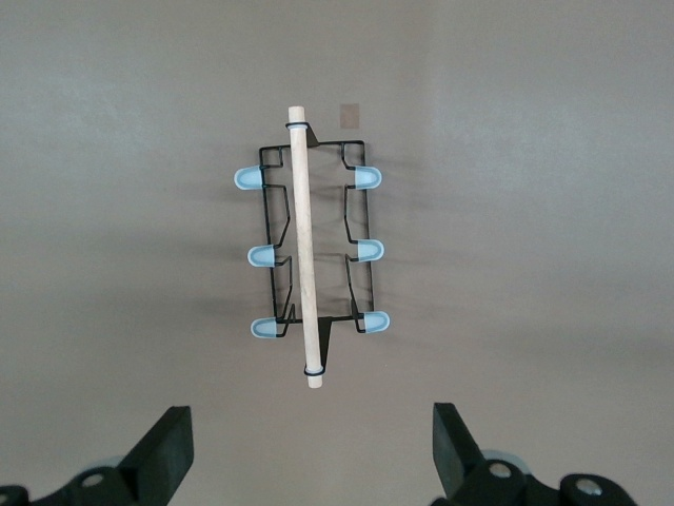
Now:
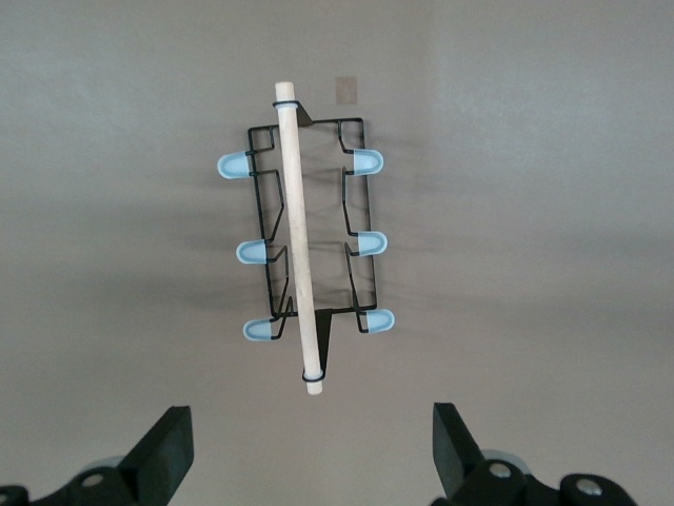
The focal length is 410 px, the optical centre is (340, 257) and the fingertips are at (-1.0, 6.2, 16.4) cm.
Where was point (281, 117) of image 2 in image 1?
[293, 136]
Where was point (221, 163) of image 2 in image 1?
[237, 176]
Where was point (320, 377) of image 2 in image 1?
[321, 372]
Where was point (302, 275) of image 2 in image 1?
[307, 276]
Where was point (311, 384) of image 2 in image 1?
[312, 378]
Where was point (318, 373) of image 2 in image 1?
[319, 368]
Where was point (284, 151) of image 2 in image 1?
[294, 165]
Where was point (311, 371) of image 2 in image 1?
[312, 366]
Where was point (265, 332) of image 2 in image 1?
[271, 330]
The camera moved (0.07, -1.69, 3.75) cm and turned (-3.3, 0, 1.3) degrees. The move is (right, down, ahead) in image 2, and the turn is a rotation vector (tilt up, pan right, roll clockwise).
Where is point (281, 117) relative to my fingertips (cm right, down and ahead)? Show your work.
In image 1: (293, 136)
Lens distortion: small
With the camera's turn undone = (293, 136) rotated by (3.3, 0, -1.3) degrees = (289, 111)
Disparity in x = 289 - 281 = 8 px, too small to triangulate
Depth by eye ≈ 29.7 cm
Right of the camera = (x - centre x) × depth / focal length = (281 - 340) × 29.7 / 410 = -4.3 cm
Down from the camera = (y - centre y) × depth / focal length = (117 - 257) × 29.7 / 410 = -10.1 cm
From the fingertips = (right, down, depth) - fingertips = (-4.3, -10.1, 29.7) - (-1.0, 6.2, 16.4) = (-3.3, -16.3, 13.3) cm
Would the fingertips close on that exact spot? no
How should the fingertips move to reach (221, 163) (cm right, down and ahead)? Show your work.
In image 1: (237, 176)
Lens distortion: small
With the camera's turn undone = (237, 176) rotated by (3.3, 0, -1.3) degrees = (234, 154)
Disparity in x = 234 - 221 = 13 px
Pixels from centre = 234 - 340 = -106 px
Depth = (focal length × move right - pixels from centre × move ahead) / disparity = (410 × 0.07 - (-106) × 3.75) / 13 = (28.7 - (-397.5)) / 13 = 426.2 / 13 = 32.8 cm
Right of the camera = (x - centre x) × depth / focal length = (221 - 340) × 32.8 / 410 = -9.5 cm
Down from the camera = (y - centre y) × depth / focal length = (163 - 257) × 32.8 / 410 = -7.5 cm
From the fingertips = (right, down, depth) - fingertips = (-9.5, -7.5, 32.8) - (-1.0, 6.2, 16.4) = (-8.5, -13.7, 16.4) cm
Would the fingertips close on that exact spot? no
